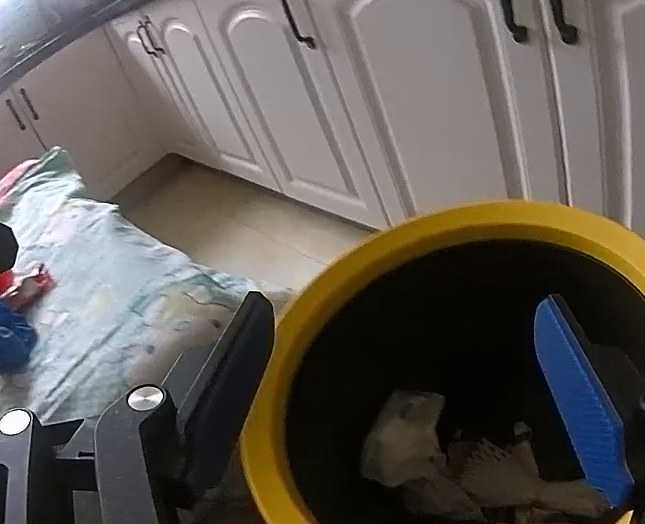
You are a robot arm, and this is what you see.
| sensor-to-point at [12, 385] distance (cm) | 32 |
| sensor-to-point at [517, 485] distance (cm) | 38 |
| sensor-to-point at [385, 55] distance (cm) | 65 |
